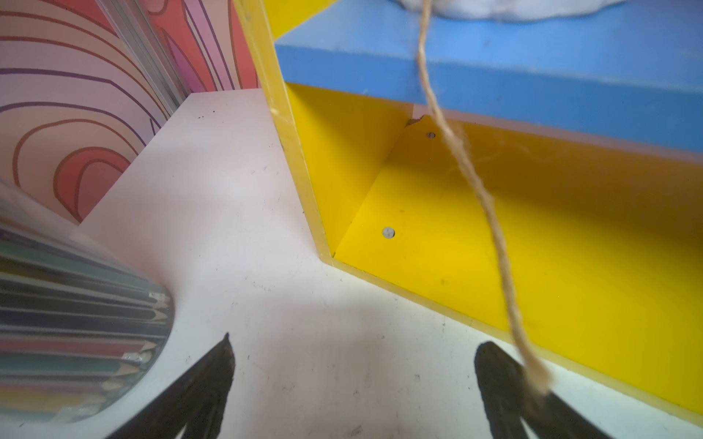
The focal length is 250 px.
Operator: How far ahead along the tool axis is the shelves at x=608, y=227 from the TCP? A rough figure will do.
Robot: It's 9 cm.
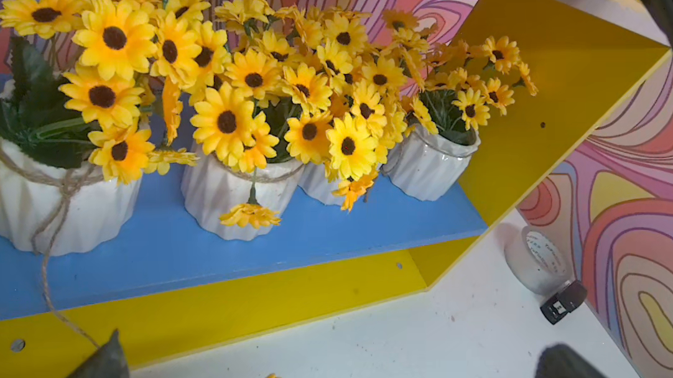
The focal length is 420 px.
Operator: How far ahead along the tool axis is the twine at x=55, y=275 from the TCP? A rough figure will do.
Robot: It's 13 cm.
